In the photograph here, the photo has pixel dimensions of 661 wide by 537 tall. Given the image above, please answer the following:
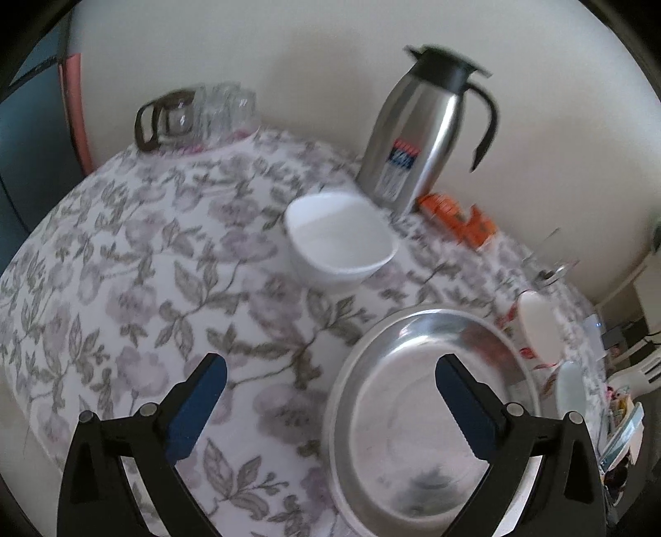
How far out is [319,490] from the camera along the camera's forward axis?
0.545ft

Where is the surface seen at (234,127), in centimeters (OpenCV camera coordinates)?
(-18.3, -30.3, 39.7)

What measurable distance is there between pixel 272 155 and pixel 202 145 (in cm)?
13.8

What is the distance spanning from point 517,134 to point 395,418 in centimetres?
53.2

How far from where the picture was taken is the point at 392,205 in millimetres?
380

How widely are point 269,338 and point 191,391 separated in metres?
0.16

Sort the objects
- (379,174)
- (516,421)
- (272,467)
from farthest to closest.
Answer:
(379,174)
(272,467)
(516,421)

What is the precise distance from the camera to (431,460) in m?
0.18

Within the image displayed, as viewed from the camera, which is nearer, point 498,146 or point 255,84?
point 498,146

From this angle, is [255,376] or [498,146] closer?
[255,376]

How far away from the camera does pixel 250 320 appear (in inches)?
9.53

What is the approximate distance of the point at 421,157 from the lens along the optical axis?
0.31 meters

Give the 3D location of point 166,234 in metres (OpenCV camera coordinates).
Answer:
(-0.209, -0.063, 0.272)

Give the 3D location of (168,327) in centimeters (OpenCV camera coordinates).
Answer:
(-16.1, 4.3, 21.6)

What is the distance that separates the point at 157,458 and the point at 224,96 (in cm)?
54.3

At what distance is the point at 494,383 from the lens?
0.22 m

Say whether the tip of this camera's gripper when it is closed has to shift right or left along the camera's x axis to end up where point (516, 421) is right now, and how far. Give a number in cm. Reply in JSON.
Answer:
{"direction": "right", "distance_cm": 5.9}

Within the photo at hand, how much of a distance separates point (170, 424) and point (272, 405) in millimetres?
159

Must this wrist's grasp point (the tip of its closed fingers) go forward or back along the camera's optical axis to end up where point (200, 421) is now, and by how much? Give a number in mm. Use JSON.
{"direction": "back", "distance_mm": 55}

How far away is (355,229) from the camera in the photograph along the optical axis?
298mm

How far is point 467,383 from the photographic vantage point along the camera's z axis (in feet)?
0.26

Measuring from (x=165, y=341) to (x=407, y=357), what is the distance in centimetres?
23.5

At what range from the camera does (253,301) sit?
253 millimetres

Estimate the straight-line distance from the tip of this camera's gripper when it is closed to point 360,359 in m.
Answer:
0.07

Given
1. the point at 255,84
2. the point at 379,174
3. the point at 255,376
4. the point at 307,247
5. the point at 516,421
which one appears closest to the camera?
the point at 516,421

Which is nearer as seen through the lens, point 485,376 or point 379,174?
point 485,376

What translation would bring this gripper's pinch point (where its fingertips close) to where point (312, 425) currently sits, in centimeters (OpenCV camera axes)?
(-1.5, 9.0, 6.9)
